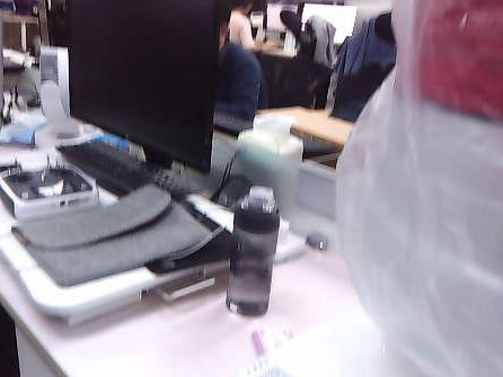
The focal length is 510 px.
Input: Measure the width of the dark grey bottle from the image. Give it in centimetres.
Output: 6.7 cm
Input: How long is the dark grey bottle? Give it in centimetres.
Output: 20.7 cm
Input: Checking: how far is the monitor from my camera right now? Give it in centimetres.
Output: 106.2 cm
